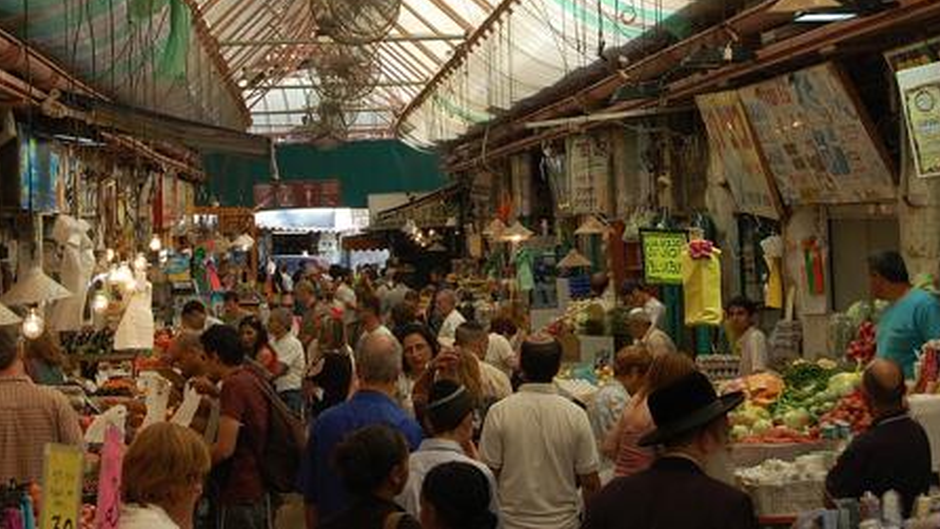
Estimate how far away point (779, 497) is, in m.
7.547
